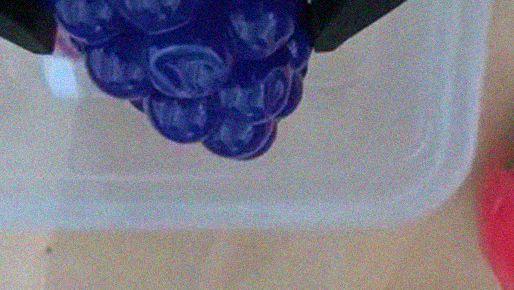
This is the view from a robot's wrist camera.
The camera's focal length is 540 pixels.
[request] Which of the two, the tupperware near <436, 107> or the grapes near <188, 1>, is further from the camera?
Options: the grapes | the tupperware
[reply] the tupperware
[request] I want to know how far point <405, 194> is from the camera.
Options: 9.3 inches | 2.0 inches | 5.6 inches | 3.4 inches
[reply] 5.6 inches
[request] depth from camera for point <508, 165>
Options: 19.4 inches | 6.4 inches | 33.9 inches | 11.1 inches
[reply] 6.4 inches
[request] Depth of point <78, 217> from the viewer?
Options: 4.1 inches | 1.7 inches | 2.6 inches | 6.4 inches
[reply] 6.4 inches
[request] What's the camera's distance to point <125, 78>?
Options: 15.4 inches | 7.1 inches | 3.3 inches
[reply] 3.3 inches
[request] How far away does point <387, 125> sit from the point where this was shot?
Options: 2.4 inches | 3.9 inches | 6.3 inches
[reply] 6.3 inches
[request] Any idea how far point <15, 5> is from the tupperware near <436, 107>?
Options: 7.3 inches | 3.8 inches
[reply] 3.8 inches
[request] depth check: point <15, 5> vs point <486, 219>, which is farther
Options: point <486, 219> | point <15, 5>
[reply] point <486, 219>
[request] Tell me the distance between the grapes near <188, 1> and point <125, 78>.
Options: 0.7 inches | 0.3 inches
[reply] 0.7 inches
